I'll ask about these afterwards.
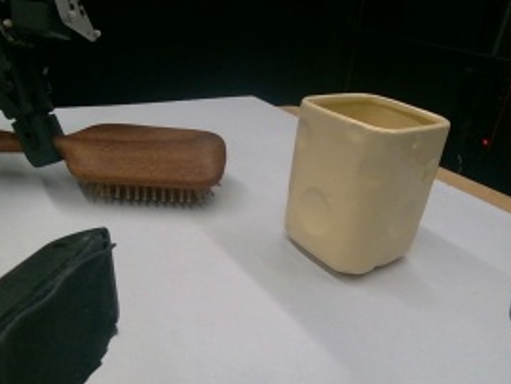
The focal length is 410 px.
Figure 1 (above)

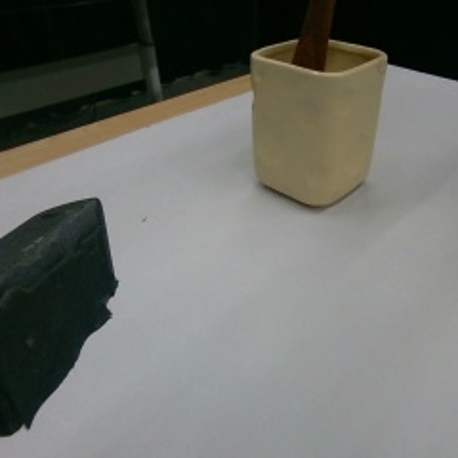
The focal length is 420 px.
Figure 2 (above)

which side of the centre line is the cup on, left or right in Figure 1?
Right
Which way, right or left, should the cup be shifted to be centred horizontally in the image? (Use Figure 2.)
Left
